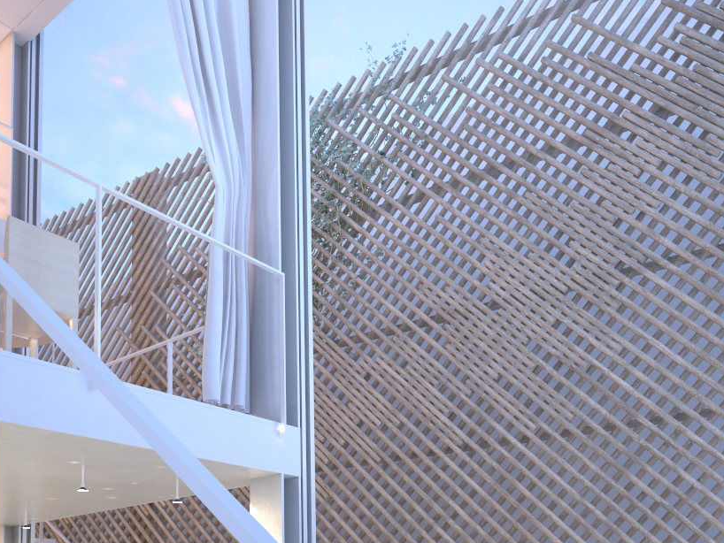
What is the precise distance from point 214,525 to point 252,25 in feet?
9.83

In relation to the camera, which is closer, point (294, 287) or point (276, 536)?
point (276, 536)

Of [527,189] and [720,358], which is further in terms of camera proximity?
[527,189]

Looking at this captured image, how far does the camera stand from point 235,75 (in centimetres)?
287

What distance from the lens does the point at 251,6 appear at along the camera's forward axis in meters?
3.08

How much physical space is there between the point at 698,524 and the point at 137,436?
11.7 feet

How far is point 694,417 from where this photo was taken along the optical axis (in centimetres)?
335

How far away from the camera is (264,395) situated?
96.1 inches

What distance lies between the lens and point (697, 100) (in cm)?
396

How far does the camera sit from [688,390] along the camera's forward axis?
3.41 metres

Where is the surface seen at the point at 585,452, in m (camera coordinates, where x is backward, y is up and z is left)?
(-4.73, -1.14, -1.49)

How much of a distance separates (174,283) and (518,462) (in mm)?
3095

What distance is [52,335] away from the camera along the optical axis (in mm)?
600

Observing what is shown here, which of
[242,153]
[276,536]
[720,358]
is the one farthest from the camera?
[720,358]

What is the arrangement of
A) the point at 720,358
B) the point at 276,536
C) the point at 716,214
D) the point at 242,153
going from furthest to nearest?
the point at 716,214, the point at 720,358, the point at 242,153, the point at 276,536

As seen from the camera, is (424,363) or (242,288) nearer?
(242,288)

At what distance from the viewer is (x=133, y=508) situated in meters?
5.21

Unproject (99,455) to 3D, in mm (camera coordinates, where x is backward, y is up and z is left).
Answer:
(-2003, -489, 732)

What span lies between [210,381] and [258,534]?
1.96 meters

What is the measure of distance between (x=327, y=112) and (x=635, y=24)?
1884 millimetres

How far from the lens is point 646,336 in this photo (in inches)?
143

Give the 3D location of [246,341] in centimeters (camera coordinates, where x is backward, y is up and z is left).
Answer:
(-248, -22, 38)

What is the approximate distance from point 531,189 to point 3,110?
2.73m
